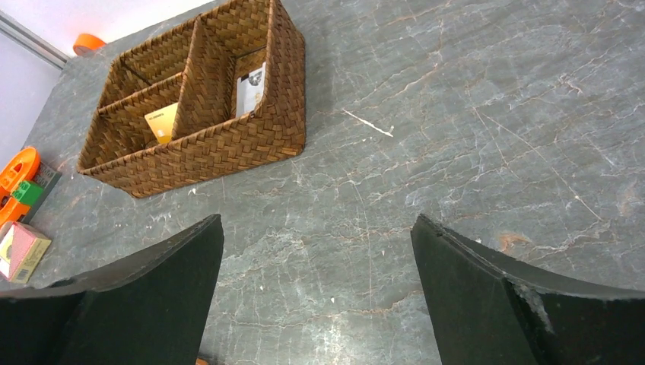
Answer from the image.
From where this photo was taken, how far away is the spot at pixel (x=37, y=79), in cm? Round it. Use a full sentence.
The distance between the lens and the spot at pixel (x=37, y=79) is 76 cm.
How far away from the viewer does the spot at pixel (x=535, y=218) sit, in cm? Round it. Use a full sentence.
The camera sees the spot at pixel (x=535, y=218) at a depth of 23 cm.
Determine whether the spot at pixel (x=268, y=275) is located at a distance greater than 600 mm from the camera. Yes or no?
No.
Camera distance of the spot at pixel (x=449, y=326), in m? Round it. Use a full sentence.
The spot at pixel (x=449, y=326) appears at a camera distance of 0.11 m.
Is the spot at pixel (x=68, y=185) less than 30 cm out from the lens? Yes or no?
No.
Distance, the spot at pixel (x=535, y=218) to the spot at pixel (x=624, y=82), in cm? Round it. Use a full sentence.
Taking depth into account, the spot at pixel (x=535, y=218) and the spot at pixel (x=624, y=82) are 13 cm apart.
